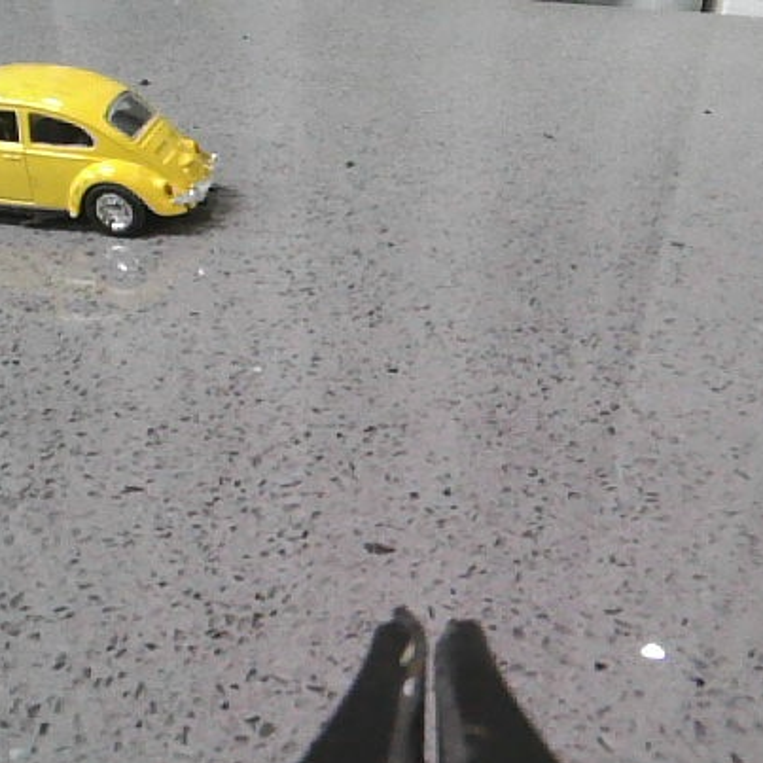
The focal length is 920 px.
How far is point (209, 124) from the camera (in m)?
0.38
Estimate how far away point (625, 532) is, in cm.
20.1
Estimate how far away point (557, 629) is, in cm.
17.9
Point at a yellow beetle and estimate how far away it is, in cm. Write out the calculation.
Pixel: (35, 137)
Opposite edges: (28, 207), (41, 64)
Apparent size = √((41 − 28)² + (207 − 64)²) = 144 px
Real size ≈ 4.5 cm
Depth = focal length × real size ÷ apparent size = 920 × 4.5 ÷ 144 = 28.8 cm
